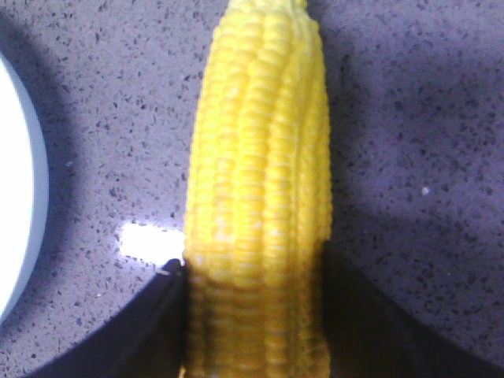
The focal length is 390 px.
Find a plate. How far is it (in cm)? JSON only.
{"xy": [24, 159], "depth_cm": 15.3}
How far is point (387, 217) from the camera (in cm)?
14.5
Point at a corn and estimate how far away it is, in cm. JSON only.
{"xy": [257, 214], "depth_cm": 10.7}
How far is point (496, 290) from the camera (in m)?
0.14
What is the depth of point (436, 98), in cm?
14.3
